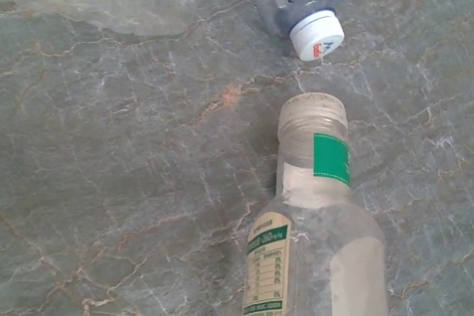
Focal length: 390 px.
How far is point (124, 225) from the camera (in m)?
0.202
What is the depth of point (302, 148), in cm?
21.0
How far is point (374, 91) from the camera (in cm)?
31.5
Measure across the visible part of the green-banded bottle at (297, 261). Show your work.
Physical span ≈ 6.7 cm
Edge pixels: (246, 261), (385, 261)
Span in pixels = 385 − 246 = 139 px
